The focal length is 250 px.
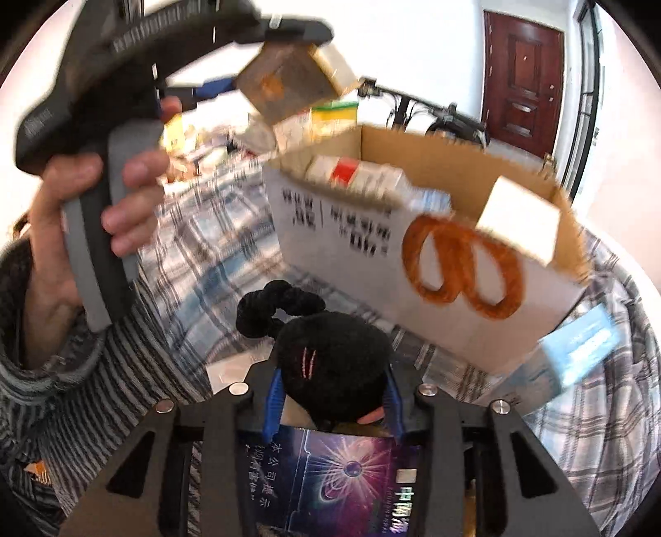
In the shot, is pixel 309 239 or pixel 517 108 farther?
pixel 517 108

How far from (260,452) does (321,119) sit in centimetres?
51.2

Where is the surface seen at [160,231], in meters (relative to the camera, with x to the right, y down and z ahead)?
(-0.231, -0.061, 0.287)

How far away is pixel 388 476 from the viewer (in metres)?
0.08

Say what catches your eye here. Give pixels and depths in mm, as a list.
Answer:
- cardboard box (463, 289): 124 mm
- black plush toy (331, 367): 92 mm

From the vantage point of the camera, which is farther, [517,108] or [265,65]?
[517,108]

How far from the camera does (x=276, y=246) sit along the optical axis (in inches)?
9.82

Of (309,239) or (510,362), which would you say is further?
(309,239)

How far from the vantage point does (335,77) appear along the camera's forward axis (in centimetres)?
11.3

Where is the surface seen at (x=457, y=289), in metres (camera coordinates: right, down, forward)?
(0.070, 0.007, 0.128)

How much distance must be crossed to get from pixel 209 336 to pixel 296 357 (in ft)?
0.37

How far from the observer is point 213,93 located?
0.488 feet

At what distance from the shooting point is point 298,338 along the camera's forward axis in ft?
0.33

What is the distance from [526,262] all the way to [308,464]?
12.8cm

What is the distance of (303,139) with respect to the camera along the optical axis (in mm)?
421

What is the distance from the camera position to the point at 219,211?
270 mm

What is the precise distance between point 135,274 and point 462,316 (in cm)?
19.7

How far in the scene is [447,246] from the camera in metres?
0.12
